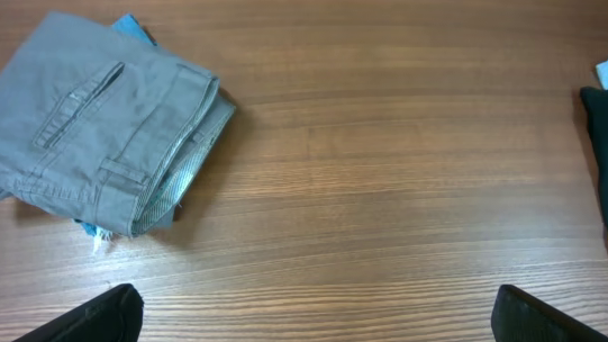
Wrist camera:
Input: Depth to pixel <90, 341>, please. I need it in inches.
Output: ~3.0 inches.
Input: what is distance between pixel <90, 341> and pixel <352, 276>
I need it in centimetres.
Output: ~42.4 centimetres.
